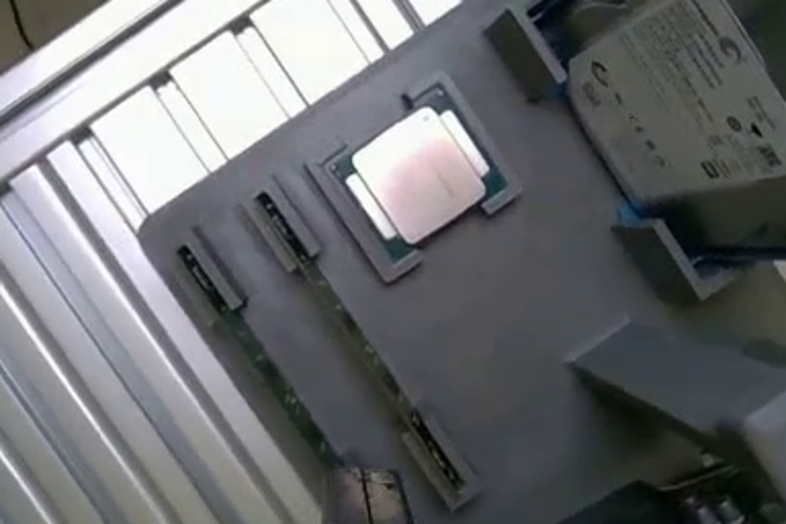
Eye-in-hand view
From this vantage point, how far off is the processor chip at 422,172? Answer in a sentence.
The estimated depth of the processor chip at 422,172 from the camera is 30.7 cm.
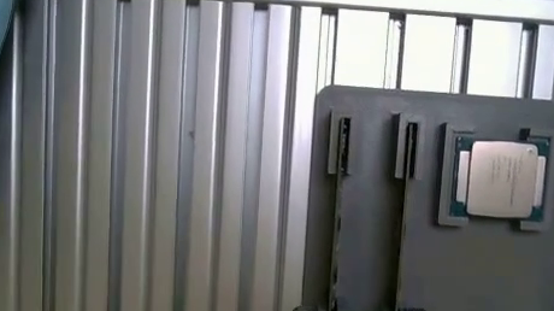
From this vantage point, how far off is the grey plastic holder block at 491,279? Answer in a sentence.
The estimated depth of the grey plastic holder block at 491,279 from the camera is 28.1 cm.
